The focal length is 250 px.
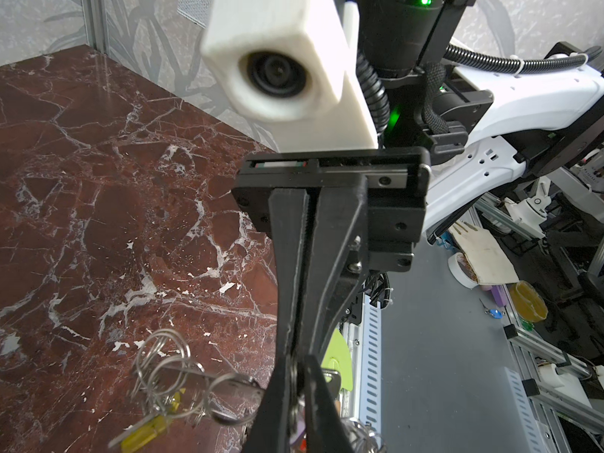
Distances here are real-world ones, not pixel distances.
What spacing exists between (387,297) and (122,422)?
46.9 cm

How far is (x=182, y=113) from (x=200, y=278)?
1.389ft

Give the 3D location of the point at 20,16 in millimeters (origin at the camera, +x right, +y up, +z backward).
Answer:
(-554, 387, -489)

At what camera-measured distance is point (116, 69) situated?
1.995 feet

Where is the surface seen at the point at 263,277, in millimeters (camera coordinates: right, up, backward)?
(-70, -86, -456)

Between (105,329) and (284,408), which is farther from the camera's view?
(105,329)

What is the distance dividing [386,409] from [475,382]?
0.244m

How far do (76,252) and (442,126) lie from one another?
46.4 cm

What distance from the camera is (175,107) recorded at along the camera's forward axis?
62.2 centimetres

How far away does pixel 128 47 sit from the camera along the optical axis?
0.656 meters

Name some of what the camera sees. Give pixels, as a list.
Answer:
- thin wire ring (238,378)

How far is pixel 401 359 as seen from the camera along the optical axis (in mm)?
478

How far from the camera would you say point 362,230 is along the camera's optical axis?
0.123 meters

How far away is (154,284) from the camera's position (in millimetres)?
371

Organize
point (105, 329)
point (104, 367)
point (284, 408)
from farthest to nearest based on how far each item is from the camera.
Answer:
point (105, 329) > point (104, 367) > point (284, 408)

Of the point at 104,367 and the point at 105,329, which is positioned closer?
the point at 104,367

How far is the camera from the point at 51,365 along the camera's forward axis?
27.8 cm

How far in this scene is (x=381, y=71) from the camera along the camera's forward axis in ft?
0.502
